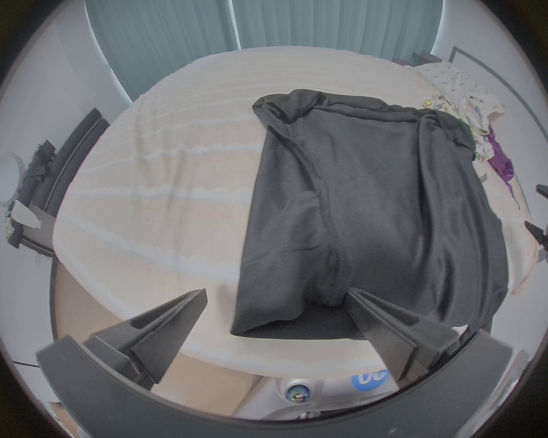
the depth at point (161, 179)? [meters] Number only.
0.170

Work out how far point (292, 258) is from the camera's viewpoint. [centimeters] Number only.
11.2

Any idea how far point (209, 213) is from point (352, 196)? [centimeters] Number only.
14.1

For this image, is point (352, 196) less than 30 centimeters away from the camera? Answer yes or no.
yes

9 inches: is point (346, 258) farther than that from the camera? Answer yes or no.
no

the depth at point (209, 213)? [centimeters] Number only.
14.4

